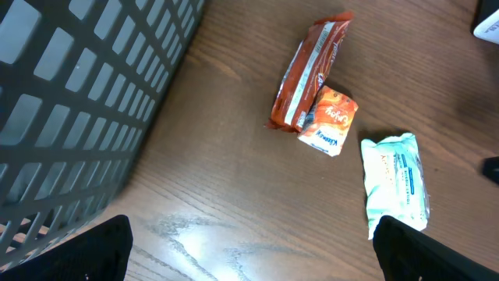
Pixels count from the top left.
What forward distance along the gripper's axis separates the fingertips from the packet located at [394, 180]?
Around 18.6 cm forward.
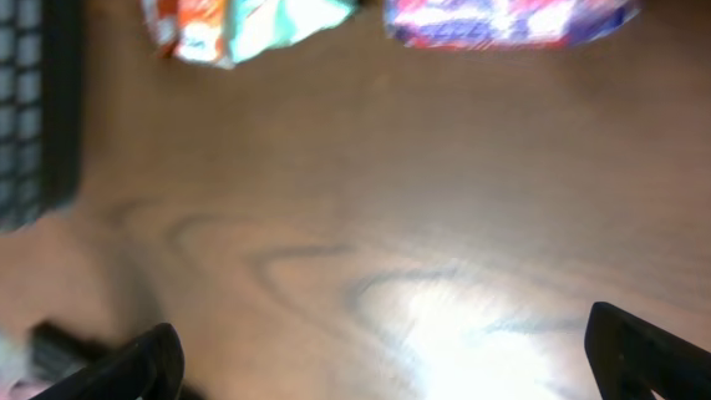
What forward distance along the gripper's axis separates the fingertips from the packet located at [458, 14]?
Around 16.1 cm forward.
